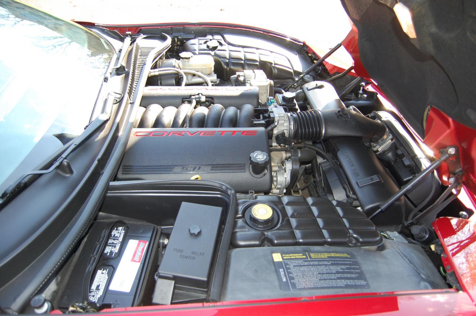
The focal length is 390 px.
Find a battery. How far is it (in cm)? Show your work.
Pixel: (114, 265)
Edge pixels: (64, 308), (156, 226)
Apparent size = sqrt((156 - 64)^2 + (308 - 226)^2) = 123 px
True size: about 27.2 cm
Depth = focal length * true size / apparent size = 390 * 27.2 / 123 = 86.2 cm
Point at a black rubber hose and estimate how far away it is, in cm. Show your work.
Pixel: (333, 125)
Edge pixels: (293, 123), (385, 127)
Apparent size = sqrt((385 - 293)^2 + (127 - 123)^2) = 92 px
True size: about 28.8 cm
Depth = focal length * true size / apparent size = 390 * 28.8 / 92 = 122.1 cm
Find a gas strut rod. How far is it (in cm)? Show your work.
Pixel: (413, 181)
Edge pixels: (368, 217), (454, 148)
Apparent size = sqrt((454 - 368)^2 + (217 - 148)^2) = 110 px
True size: about 30.0 cm
Depth = focal length * true size / apparent size = 390 * 30.0 / 110 = 106.4 cm
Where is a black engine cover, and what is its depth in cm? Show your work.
Pixel: (196, 156)
Edge pixels: (125, 153), (268, 154)
Apparent size = sqrt((268 - 125)^2 + (154 - 153)^2) = 143 px
True size: about 41.6 cm
Depth = focal length * true size / apparent size = 390 * 41.6 / 143 = 113.5 cm
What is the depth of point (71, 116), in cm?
108.1
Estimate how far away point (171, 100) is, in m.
1.415
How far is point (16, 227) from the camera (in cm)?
81.6
